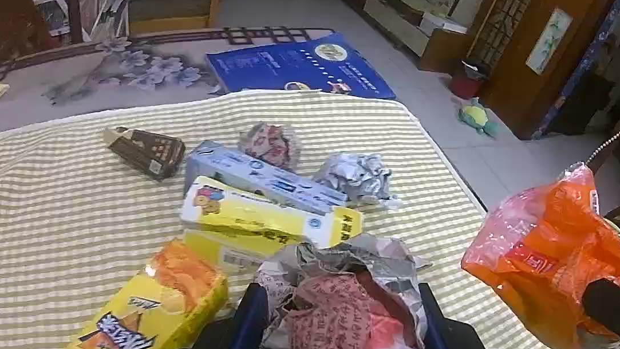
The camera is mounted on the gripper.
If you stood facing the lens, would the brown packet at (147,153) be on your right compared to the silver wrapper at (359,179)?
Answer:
Yes.
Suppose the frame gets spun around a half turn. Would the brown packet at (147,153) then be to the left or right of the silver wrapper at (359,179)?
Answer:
Right.
